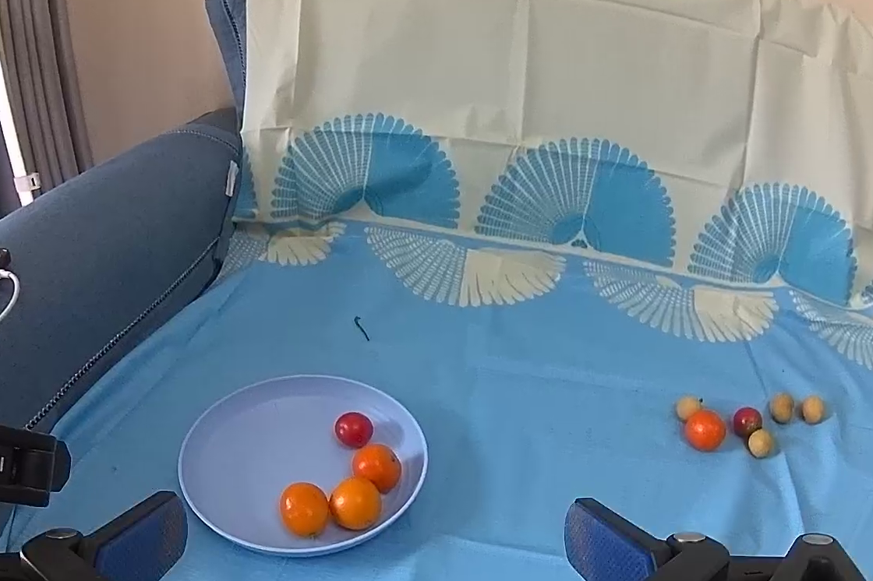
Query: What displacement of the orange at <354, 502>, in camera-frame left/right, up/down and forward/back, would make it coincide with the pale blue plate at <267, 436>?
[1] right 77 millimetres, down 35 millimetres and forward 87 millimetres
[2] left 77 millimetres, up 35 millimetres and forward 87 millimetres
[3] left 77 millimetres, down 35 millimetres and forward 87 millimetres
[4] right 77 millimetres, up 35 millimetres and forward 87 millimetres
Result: 2
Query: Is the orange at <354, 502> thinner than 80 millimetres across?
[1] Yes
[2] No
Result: 1
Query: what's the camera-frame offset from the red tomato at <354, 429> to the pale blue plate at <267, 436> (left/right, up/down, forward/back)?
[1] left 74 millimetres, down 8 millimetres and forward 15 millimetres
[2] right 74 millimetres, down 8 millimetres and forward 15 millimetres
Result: 1
